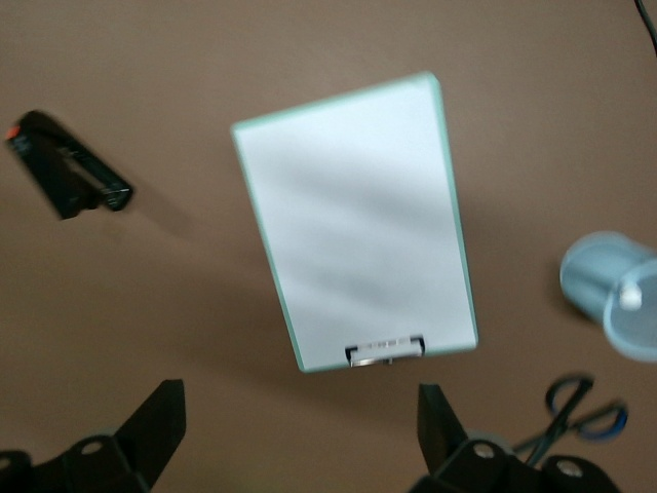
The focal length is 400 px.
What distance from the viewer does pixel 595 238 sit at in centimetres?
42.0

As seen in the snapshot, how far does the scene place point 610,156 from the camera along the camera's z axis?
40.0 centimetres

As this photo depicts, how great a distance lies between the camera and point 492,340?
1.530ft

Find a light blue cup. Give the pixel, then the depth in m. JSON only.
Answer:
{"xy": [611, 298], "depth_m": 0.340}

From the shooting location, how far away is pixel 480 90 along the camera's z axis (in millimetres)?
398

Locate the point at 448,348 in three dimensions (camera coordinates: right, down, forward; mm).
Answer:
(140, 120, 473)

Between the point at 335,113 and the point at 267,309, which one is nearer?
the point at 335,113

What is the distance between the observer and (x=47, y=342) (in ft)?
1.775

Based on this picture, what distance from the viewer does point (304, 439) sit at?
1.751 feet

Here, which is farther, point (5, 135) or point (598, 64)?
point (5, 135)

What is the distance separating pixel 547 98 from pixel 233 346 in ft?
1.489

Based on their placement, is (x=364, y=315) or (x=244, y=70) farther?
(x=364, y=315)

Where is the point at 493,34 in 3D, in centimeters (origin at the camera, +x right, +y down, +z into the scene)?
(15.8, -20.9, 38.4)

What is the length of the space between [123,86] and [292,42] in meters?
0.196

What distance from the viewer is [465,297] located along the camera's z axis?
45.4 centimetres

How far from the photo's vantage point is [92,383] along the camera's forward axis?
0.551m

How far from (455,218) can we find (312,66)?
0.724 feet

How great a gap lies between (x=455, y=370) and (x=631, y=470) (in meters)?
0.256
